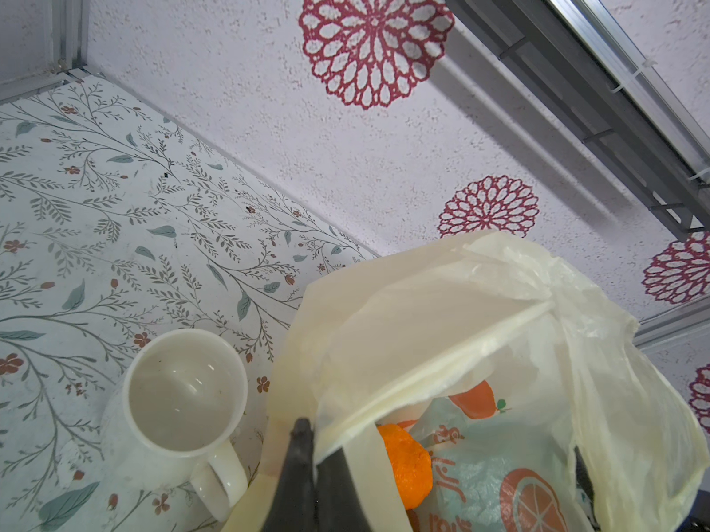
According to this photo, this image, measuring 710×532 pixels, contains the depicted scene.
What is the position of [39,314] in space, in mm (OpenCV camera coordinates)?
(-269, 39, 223)

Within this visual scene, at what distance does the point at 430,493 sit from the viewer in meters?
0.25

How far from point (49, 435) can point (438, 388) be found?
277 millimetres

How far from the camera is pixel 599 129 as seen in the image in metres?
0.38

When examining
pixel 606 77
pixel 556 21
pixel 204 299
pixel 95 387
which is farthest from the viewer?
pixel 606 77

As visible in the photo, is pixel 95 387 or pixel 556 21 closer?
pixel 95 387

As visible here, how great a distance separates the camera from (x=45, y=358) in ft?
0.69

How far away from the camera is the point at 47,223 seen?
263 mm

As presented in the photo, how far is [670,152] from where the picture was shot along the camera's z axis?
455 millimetres

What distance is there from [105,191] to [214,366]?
25.3cm

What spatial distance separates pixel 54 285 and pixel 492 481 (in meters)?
0.40

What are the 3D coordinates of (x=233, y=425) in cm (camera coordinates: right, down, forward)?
(-8.5, 10.3, 19.8)

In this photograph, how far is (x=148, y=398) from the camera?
23.9cm

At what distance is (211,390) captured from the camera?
26.1 centimetres

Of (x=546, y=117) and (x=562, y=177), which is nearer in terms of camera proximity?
(x=546, y=117)

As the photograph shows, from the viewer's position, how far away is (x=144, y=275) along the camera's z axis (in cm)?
29.7

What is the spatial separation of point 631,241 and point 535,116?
0.993ft

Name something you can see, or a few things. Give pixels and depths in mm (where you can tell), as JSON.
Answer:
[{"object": "white mug", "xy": [183, 391], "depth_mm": 259}, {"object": "pale-yellow plastic bag", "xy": [446, 299]}]
